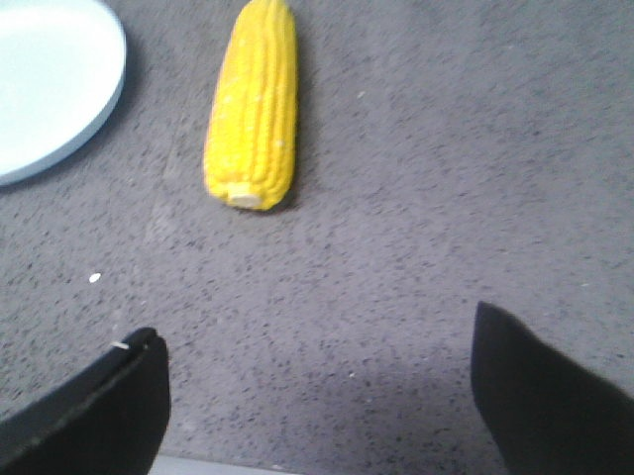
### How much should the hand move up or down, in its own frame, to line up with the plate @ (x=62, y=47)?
2.6 in up.

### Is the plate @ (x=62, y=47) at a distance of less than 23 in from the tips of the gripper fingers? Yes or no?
Yes.

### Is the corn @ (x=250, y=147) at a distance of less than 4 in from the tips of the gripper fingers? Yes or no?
No.

